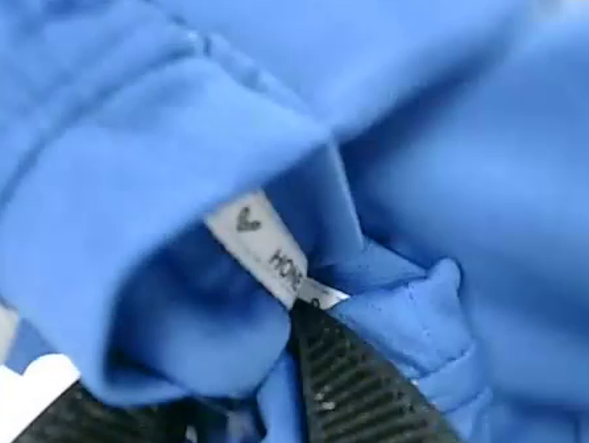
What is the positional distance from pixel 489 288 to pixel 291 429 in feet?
0.213

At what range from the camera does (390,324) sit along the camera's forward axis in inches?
4.91

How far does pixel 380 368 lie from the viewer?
101 mm

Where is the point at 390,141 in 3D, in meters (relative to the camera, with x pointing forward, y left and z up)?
(0.135, -0.021, 0.018)

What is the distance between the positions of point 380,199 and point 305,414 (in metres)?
0.057

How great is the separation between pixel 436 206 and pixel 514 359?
0.038m

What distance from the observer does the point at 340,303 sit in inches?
4.97

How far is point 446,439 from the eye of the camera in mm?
86

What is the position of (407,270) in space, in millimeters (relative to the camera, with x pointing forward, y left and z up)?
(131, -24, -11)

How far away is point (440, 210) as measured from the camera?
5.27 inches

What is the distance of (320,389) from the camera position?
96 millimetres

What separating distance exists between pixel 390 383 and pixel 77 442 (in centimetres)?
4.8

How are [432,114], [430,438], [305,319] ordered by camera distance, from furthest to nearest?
[432,114] > [305,319] > [430,438]

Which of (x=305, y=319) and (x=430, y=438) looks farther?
(x=305, y=319)

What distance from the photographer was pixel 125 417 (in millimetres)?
90

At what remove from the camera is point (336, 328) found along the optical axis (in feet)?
0.367

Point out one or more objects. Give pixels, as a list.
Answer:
- blue shirt (285, 66)
